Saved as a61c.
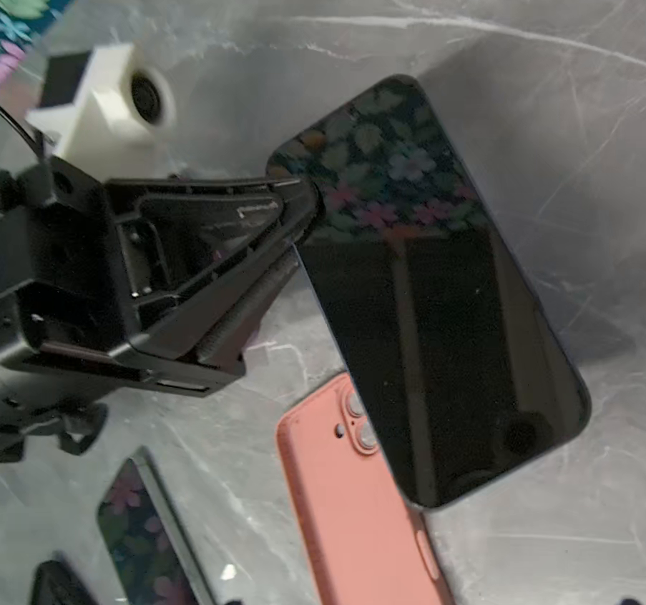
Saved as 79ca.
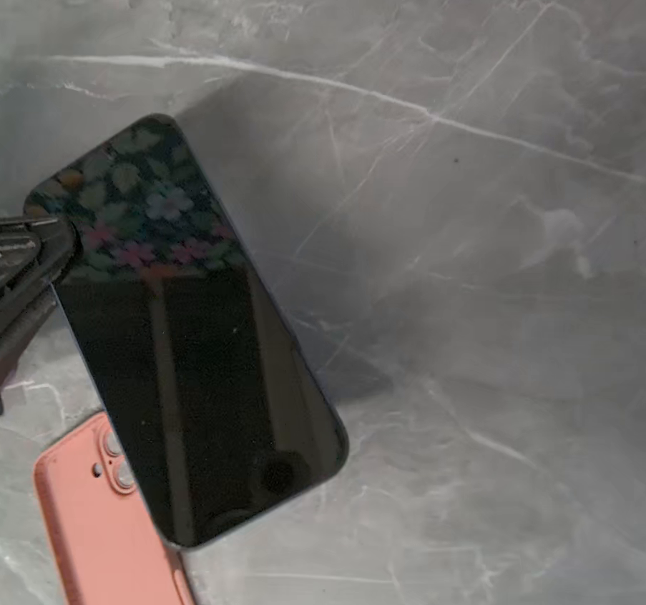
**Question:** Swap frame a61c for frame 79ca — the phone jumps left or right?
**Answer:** Left

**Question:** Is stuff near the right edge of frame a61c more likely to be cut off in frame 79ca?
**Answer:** No

